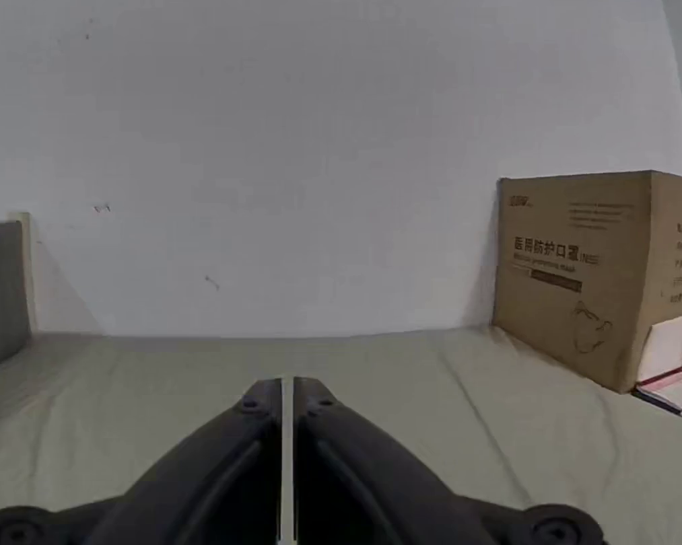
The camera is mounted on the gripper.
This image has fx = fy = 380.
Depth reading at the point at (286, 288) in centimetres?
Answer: 111.1 cm
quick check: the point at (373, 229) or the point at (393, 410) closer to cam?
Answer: the point at (393, 410)
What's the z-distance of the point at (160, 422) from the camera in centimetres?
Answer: 61.2 cm
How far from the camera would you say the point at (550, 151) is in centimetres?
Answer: 123.0 cm
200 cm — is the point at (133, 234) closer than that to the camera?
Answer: yes
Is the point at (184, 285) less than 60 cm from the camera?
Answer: no
